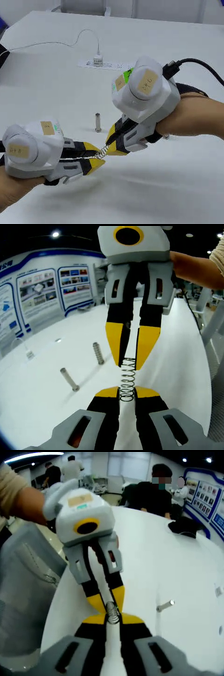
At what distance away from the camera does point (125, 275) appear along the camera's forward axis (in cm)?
10.0

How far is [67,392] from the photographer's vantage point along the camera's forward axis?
0.572 feet

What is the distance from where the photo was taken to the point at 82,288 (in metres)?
2.296

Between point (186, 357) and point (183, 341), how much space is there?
0.272 feet

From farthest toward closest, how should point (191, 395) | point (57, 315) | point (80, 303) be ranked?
point (80, 303) > point (57, 315) > point (191, 395)

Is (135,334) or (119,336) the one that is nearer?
(119,336)

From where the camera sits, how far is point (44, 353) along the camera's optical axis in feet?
1.162

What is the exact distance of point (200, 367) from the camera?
14.7 centimetres

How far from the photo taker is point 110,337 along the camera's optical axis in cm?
10.4

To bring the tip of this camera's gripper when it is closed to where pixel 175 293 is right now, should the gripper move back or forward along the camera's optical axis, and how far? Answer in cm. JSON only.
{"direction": "back", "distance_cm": 3.4}

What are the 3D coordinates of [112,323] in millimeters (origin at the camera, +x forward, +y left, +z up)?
(102, 0, 15)

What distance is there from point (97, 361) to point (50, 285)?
222.7 cm

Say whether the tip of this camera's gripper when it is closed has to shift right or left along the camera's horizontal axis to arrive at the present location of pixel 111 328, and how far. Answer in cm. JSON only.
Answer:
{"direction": "left", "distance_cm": 1.9}

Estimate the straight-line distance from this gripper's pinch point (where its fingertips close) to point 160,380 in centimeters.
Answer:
8.9

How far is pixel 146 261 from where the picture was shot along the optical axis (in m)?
0.084

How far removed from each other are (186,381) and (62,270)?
264.2cm

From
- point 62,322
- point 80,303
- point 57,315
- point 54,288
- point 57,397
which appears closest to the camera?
point 57,397

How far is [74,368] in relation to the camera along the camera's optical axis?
243 mm

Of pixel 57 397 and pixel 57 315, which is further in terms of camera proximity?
pixel 57 315

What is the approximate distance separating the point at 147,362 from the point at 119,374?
0.070m

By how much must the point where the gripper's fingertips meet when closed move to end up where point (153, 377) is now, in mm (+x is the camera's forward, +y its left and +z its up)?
(58, -62, -17)

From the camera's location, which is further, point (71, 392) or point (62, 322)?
point (62, 322)

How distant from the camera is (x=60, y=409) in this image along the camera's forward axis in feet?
0.447

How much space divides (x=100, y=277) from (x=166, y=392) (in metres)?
3.236

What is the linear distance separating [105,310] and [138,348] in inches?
34.49

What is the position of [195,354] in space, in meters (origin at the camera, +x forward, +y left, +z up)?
(0.189, -0.216, -0.042)

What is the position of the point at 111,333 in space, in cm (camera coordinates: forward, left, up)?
(10.2, 0.0, 0.4)
